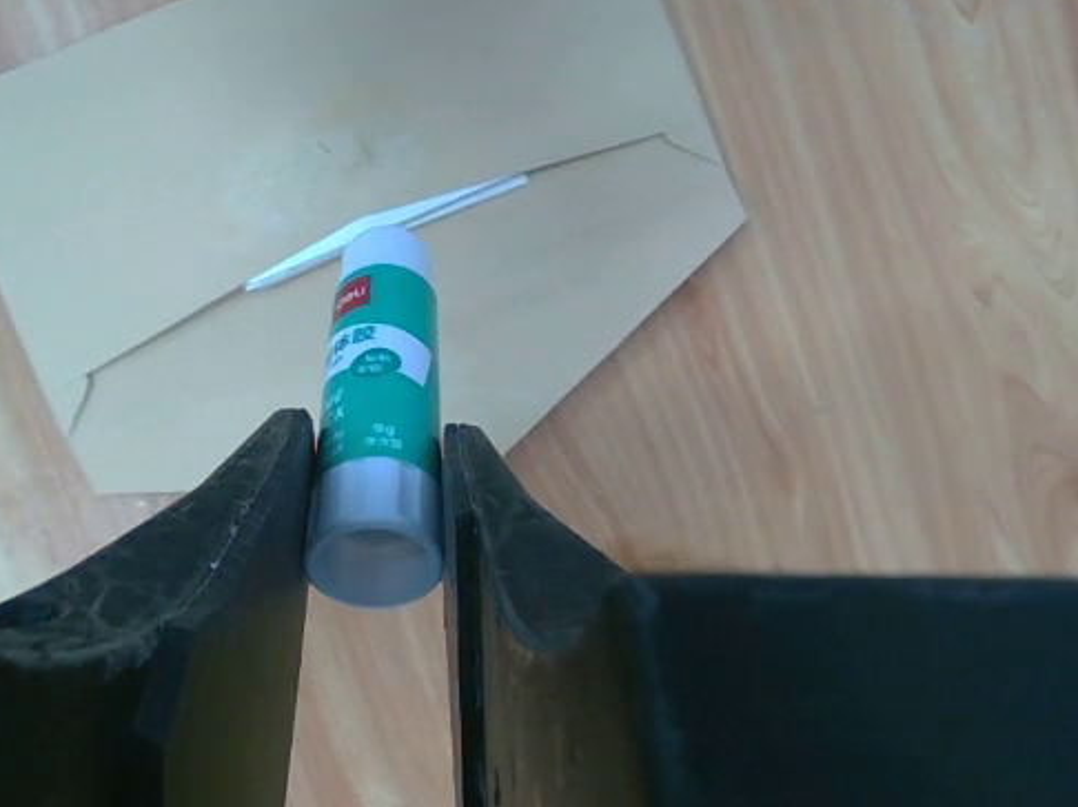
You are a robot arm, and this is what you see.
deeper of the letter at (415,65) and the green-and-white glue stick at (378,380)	the letter
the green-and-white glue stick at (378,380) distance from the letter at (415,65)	16.8 cm
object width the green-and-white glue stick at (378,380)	1.7 cm
